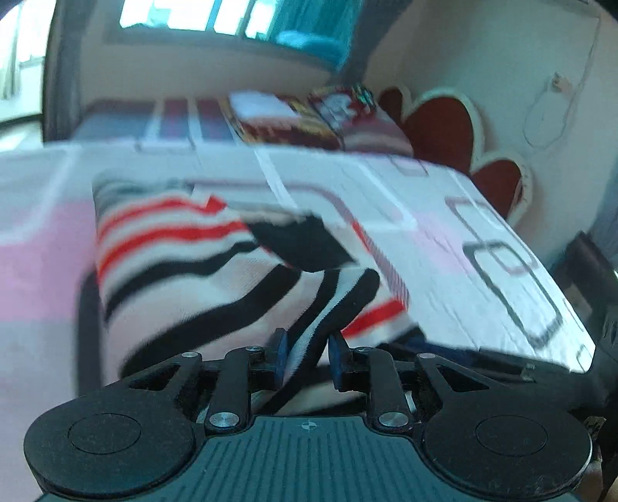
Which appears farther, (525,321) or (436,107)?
(436,107)

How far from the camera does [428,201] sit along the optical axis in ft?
1.97

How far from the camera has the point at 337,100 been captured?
151.6 cm

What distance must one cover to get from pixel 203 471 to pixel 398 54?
2460 millimetres

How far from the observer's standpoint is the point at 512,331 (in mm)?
385

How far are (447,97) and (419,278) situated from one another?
5.424 ft

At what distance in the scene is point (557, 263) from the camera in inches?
40.71

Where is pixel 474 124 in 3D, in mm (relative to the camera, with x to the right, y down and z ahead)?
(944, -826, 1312)

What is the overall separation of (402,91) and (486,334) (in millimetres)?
1999

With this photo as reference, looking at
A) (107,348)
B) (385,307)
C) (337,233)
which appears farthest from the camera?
(337,233)

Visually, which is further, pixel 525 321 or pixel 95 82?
pixel 95 82

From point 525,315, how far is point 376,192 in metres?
0.38

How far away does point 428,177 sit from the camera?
694mm

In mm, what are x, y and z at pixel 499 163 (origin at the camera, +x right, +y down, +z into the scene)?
(1013, -557, 1228)

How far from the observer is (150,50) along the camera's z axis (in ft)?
3.77

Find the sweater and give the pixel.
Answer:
(185, 266)

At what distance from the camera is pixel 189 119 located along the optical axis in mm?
1272

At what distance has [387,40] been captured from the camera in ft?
5.21
